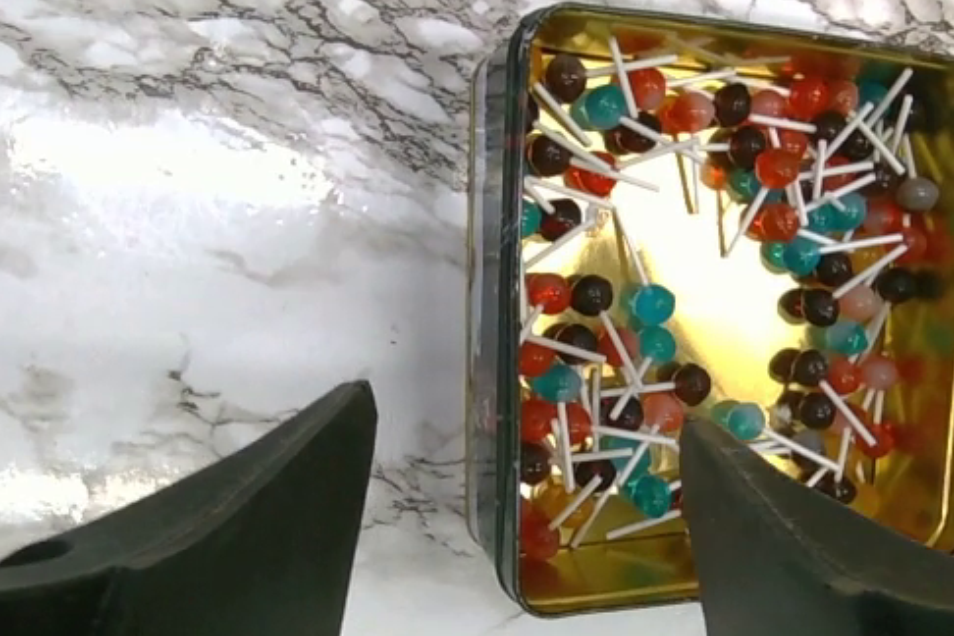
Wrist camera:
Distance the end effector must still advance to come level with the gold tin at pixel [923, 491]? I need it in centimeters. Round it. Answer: Close to 6 cm.
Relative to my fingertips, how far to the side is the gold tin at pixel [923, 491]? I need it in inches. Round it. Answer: My estimate is 6 in to the right.
